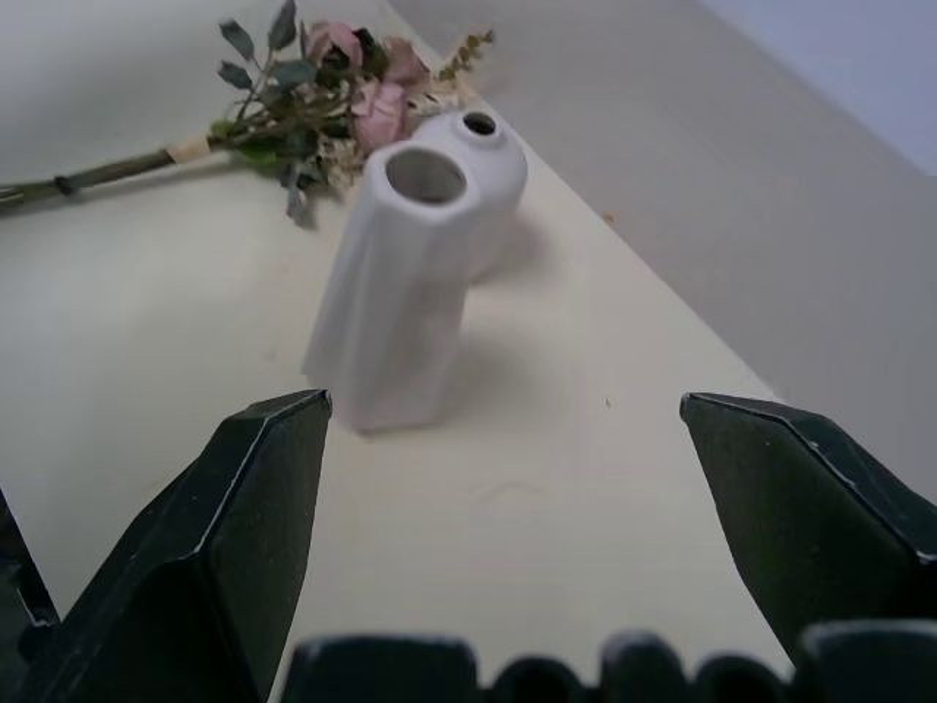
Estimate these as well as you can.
Does the tall vase at (385,333) fit in 10 centimetres of space side to side?
A. No B. Yes
B

Tell me the distance from the viewpoint to the tall vase at (385,333).
A. 24.5 centimetres B. 38.1 centimetres C. 15.8 centimetres
A

What is the depth value of the small pink bloom at (378,106)?
A. 71.4 centimetres B. 36.2 centimetres
B

